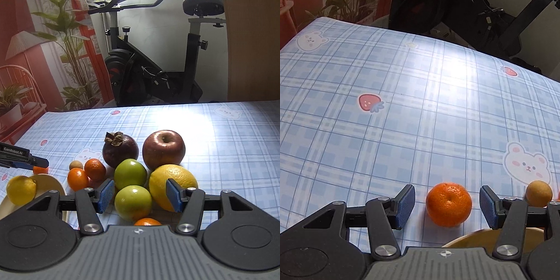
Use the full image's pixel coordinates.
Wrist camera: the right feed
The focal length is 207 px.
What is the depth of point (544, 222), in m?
0.090
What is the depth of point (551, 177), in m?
0.217
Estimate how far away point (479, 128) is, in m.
0.223
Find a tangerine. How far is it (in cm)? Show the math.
Pixel: (448, 208)
Edges: (425, 205), (472, 205)
Span in pixels = 472 − 425 = 47 px
Physical span ≈ 3.5 cm
Distance from the camera = focal length × physical span / span in pixels = 207 × 3.5 / 47 = 15.4 cm
